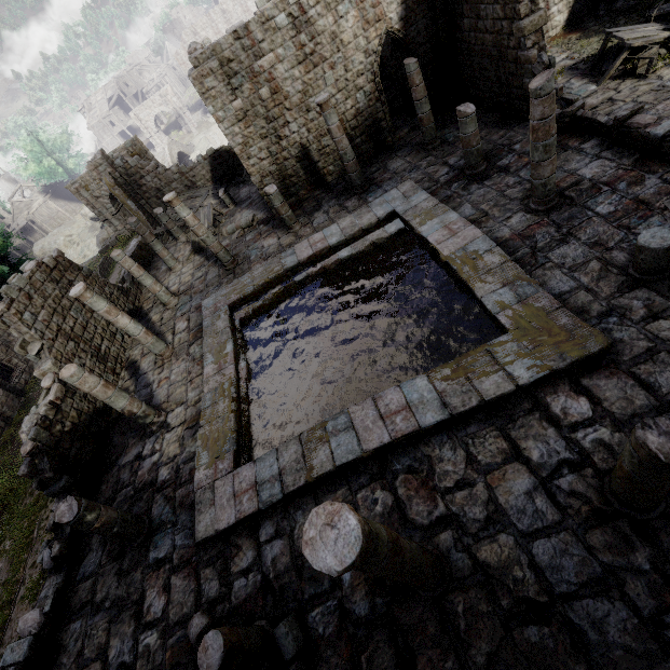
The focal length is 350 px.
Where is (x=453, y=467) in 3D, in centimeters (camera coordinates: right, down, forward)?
(231, 259, 679)

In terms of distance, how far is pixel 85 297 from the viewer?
11.6 metres

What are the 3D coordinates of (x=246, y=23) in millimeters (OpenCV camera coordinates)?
(-3357, -11781, 12880)

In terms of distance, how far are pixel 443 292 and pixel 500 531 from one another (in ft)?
20.0

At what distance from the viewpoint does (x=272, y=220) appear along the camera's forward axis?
691 inches

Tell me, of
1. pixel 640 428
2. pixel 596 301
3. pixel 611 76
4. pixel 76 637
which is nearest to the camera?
pixel 640 428

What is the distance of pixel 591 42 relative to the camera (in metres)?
14.2

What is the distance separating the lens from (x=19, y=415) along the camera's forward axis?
2087cm

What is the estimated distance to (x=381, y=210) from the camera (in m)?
13.0

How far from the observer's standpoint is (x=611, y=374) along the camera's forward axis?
21.8 ft

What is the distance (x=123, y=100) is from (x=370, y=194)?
66.6 m

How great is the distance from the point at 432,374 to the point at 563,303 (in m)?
3.44

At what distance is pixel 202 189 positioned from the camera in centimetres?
2456

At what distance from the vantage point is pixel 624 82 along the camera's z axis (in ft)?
38.8

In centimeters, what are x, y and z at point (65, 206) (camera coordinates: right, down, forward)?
(-5060, -2405, 6382)

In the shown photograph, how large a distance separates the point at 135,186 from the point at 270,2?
14004 mm

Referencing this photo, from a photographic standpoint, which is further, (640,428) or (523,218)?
(523,218)

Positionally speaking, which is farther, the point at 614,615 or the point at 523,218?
the point at 523,218

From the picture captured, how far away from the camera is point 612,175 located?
31.1 ft

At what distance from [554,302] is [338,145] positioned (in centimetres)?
1031

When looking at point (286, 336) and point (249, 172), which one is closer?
point (286, 336)

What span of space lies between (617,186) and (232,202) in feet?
61.8

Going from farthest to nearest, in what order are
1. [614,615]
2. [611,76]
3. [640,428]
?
1. [611,76]
2. [614,615]
3. [640,428]
